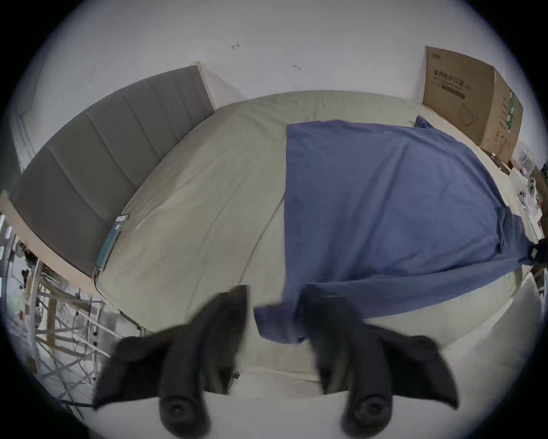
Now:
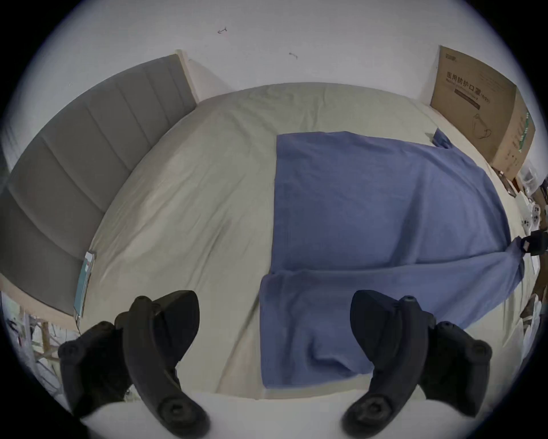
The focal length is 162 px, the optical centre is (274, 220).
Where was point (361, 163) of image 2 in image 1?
[348, 138]
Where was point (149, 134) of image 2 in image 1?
[176, 131]
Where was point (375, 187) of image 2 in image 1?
[358, 151]
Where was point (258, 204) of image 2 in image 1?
[274, 162]
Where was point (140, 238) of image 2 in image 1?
[177, 193]
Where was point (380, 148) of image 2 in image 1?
[364, 130]
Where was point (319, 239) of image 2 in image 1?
[317, 175]
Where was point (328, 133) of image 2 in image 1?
[324, 122]
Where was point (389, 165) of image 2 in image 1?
[370, 139]
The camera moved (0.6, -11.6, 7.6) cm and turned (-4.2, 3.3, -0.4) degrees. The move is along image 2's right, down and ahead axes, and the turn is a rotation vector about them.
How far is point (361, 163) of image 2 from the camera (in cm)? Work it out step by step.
In image 1: (348, 138)
Lens distortion: too large to triangulate
Depth: about 24.7 cm
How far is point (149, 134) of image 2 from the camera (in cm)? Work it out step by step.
In image 1: (176, 131)
Lens distortion: too large to triangulate
Depth: about 43.9 cm
